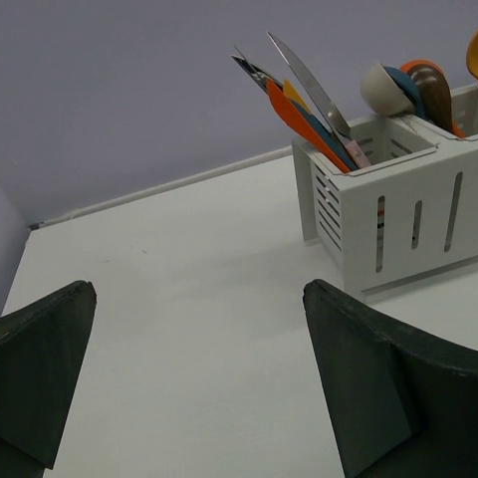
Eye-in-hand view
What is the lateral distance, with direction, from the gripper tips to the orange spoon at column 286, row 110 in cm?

6.6 centimeters to the right.

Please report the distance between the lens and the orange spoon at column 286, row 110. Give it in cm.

Around 31.2 centimeters.

